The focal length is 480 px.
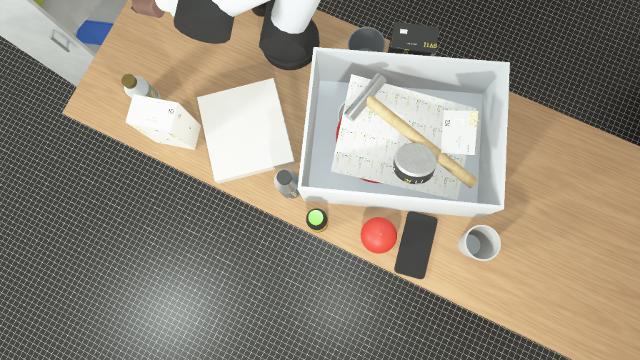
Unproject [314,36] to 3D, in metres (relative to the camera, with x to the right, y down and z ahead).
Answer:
(-0.013, -0.343, 1.150)

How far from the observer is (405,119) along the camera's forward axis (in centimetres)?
104.7

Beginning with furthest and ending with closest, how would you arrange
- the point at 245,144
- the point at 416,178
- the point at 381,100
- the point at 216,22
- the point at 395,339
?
the point at 395,339 > the point at 245,144 > the point at 381,100 > the point at 416,178 > the point at 216,22

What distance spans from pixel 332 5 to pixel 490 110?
1.35 metres

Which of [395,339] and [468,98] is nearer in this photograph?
[468,98]

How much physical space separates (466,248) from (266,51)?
61.8 cm

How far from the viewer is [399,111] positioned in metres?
1.04

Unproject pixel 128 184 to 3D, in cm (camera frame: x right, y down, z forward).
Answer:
(-83.1, 2.0, 210.0)

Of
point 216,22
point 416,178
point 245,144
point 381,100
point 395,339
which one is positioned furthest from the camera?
point 395,339

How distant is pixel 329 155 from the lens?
113.1 cm

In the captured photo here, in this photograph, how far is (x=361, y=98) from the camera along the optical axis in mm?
997

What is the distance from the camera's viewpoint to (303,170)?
0.98 metres

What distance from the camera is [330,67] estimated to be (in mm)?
1080

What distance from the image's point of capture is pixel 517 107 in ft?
3.72

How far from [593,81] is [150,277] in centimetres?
207.5

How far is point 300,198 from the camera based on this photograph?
44.06 inches

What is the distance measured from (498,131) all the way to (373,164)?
0.26 meters

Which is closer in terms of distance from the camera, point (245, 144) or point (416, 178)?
point (416, 178)

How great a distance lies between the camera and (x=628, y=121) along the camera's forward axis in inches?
80.83

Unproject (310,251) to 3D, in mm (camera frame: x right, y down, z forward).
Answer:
(-40, 300, 2017)

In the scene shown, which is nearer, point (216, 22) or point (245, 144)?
point (216, 22)

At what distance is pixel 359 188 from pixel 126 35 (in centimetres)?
69.7

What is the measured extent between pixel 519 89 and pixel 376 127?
1.33m
